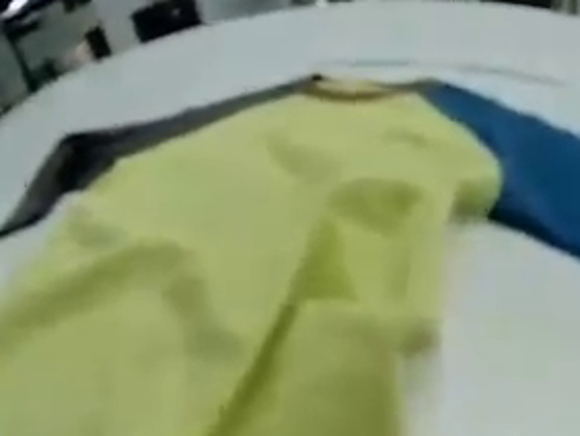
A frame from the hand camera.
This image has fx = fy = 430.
Check whether the distance from the camera to the spot at pixel [502, 214] exceeds 300 mm. Answer: no
Compute the norm of the vector from the spot at pixel [112, 249] to the spot at pixel [445, 101]. Answer: 285 mm
Is the spot at pixel [83, 276] farther from the camera than the spot at pixel [414, 424], or is it the other way around? Answer: the spot at pixel [83, 276]
Need depth of the spot at pixel [44, 420] from the camera. Answer: 178 mm
Work out how far the spot at pixel [112, 249] is from the camera's viewpoint. Answer: 277 mm
Find out if the spot at pixel [208, 204] is farther than 160 mm from the camera Answer: yes
How distant is the spot at pixel [208, 204] from the spot at pixel [414, 424]? Answer: 200 mm
Any idea how far the spot at pixel [83, 276] is from the spot at pixel [502, 214]? Answer: 254 mm
